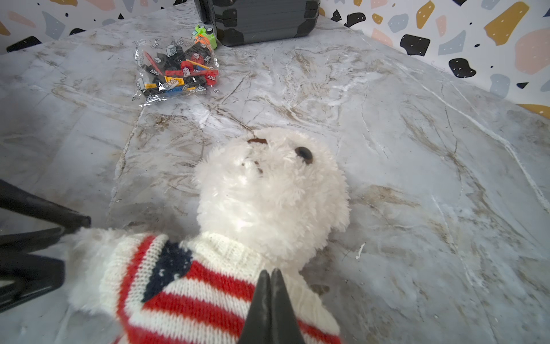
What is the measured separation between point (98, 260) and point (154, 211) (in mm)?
96

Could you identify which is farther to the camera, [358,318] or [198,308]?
[358,318]

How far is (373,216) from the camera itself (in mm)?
214

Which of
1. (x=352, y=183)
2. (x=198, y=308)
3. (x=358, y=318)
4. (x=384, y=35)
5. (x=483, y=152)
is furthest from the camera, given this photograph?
(x=384, y=35)

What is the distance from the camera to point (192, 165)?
23.9 centimetres

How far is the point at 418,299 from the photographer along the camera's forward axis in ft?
0.573

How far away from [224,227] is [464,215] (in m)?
0.269

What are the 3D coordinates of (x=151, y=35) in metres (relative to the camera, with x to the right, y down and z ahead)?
(-0.245, -0.259, 0.399)

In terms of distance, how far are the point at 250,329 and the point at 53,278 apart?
0.366 ft

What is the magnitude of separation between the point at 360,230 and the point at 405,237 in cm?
4.7

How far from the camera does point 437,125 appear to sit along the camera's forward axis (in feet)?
0.966

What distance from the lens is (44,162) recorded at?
232mm

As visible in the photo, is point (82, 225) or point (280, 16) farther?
point (280, 16)

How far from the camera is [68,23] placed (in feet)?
1.386

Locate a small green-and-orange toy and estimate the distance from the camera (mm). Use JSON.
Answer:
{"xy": [206, 33], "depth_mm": 359}

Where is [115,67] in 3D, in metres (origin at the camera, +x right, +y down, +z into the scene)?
(-0.269, -0.166, 0.336)

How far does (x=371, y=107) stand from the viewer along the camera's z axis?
1.017 feet

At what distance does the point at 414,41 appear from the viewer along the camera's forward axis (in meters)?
0.420
